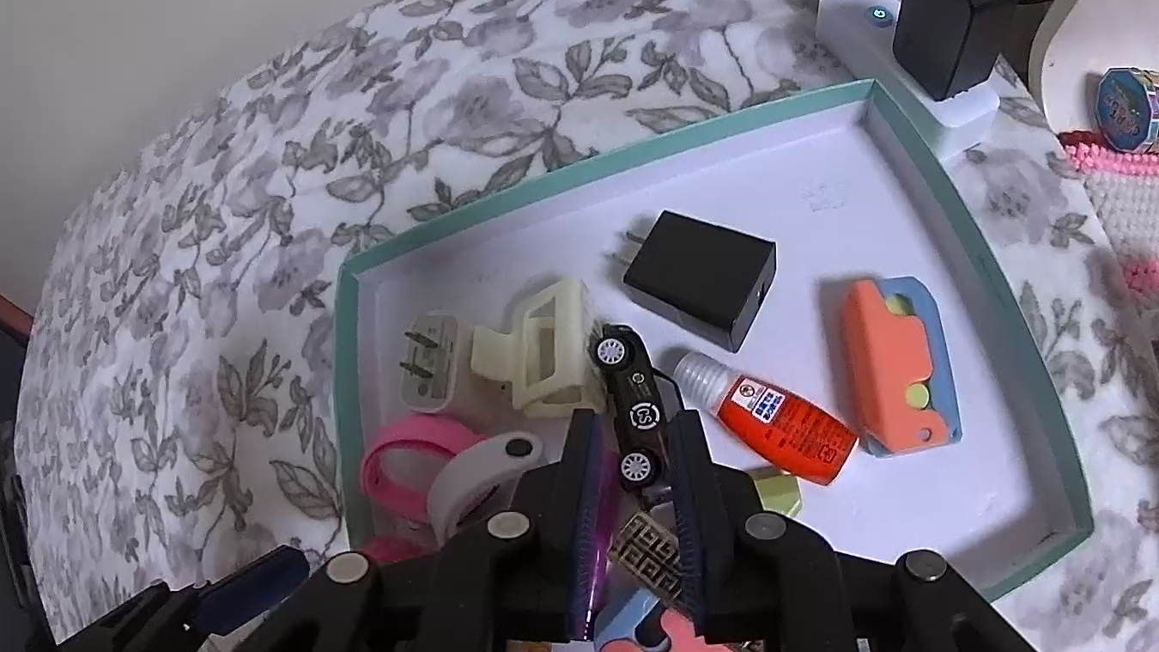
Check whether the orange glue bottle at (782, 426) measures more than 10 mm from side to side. Yes.
